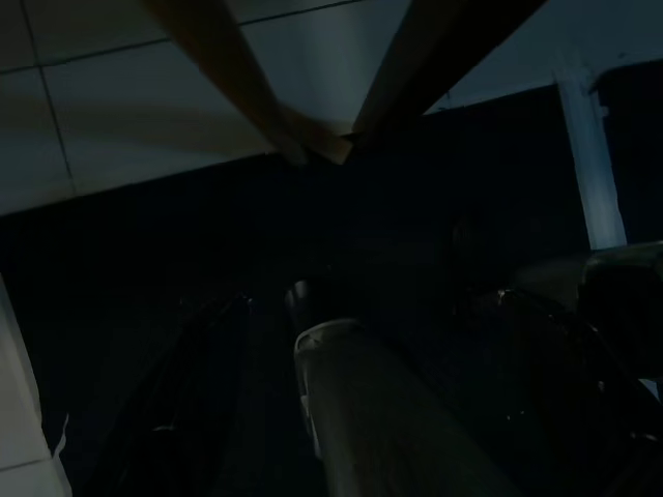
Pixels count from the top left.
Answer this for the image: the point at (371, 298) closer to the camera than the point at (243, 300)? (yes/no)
No

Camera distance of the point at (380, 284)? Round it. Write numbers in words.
Sixty-three centimetres

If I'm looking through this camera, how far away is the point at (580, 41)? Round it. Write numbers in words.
Sixty-three centimetres

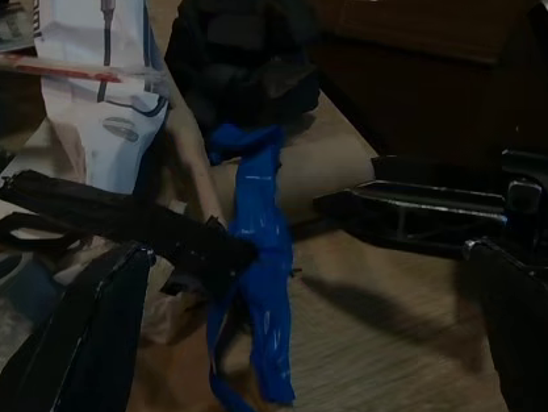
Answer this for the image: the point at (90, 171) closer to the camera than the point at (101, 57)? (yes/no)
Yes

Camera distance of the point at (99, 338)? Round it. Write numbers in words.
Eight centimetres

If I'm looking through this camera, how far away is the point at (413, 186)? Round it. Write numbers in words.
Twenty-three centimetres

